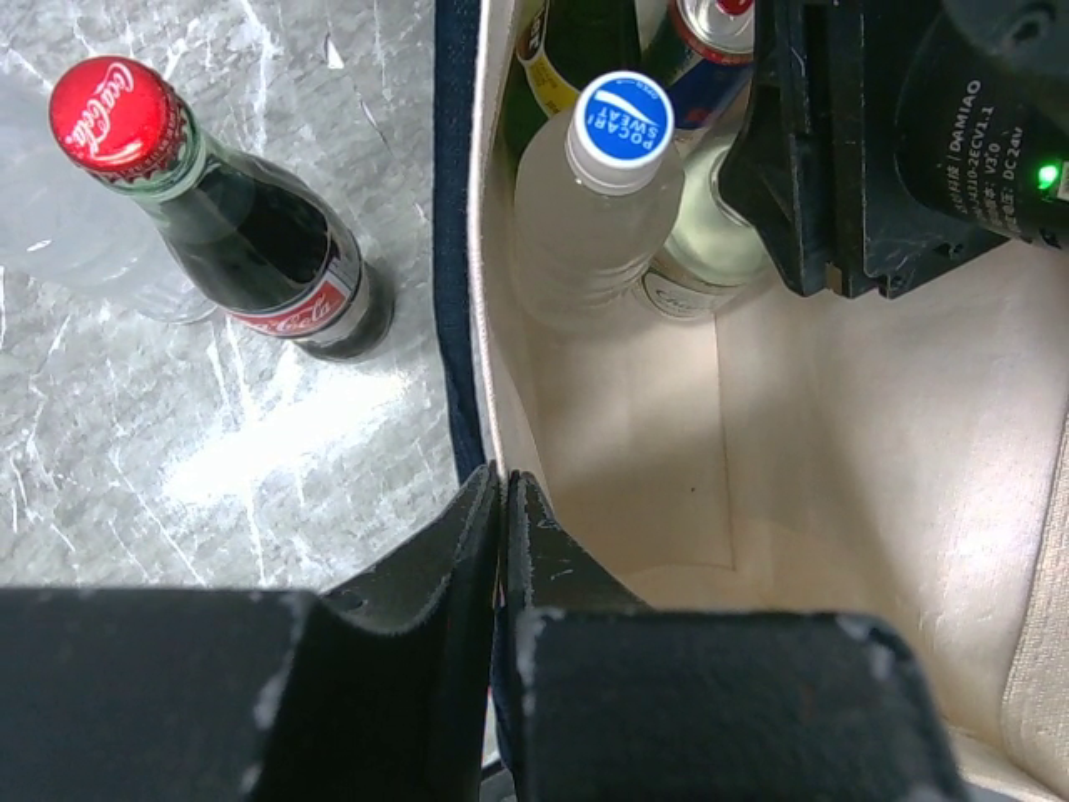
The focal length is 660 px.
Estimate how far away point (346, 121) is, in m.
0.392
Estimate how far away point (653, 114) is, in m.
0.190
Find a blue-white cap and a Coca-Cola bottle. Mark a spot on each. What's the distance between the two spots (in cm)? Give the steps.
Blue-white cap: at (622, 117), depth ≈ 19.0 cm
Coca-Cola bottle: at (258, 241), depth ≈ 20.5 cm
Gap across the image ≈ 11.7 cm
Depth gap = 20.5 − 19.0 = 1.5 cm
Straight-line distance = √(gap across the image² + depth gap²) = √(11.7² + 1.5²) = 11.8 cm
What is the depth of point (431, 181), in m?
0.393
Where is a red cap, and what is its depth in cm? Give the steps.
Pixel: (112, 109)
Edge pixels: (117, 57), (117, 179)
Span in pixels = 179 − 57 = 122 px
True span ≈ 2.7 cm
Distance from the camera = focal length × true span / span in pixels = 660 × 2.7 / 122 = 14.6 cm
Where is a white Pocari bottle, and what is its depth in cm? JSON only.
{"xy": [598, 182], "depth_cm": 20.4}
